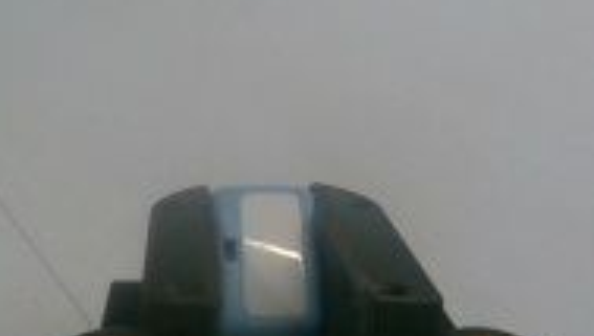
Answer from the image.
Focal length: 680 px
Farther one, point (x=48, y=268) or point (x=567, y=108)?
Farther: point (x=567, y=108)
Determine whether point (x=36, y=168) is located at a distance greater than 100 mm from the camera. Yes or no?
yes
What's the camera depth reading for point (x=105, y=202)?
Roughly 202 mm.
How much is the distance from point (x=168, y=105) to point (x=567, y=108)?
I'd say 134 mm.
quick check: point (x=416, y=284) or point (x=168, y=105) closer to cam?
It's point (x=416, y=284).
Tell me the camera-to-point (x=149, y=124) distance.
Point (x=149, y=124) sits about 225 mm away.
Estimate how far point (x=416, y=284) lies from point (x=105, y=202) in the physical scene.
Best guess: 142 mm.
